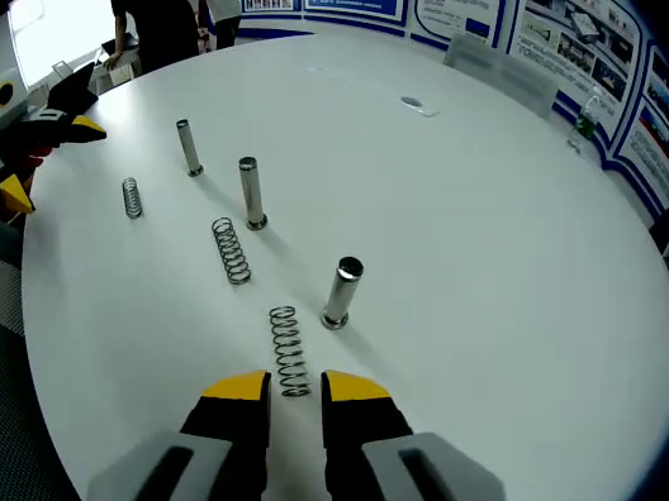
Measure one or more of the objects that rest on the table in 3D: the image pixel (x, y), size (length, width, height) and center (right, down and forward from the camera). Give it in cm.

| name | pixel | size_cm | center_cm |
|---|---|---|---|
| silver metal pin | [349, 271] | [1.2, 1.2, 6.0] | [0.3, 2.6, 13.6] |
| silver metal pin | [248, 171] | [1.2, 1.1, 5.8] | [-5.5, -3.6, 17.5] |

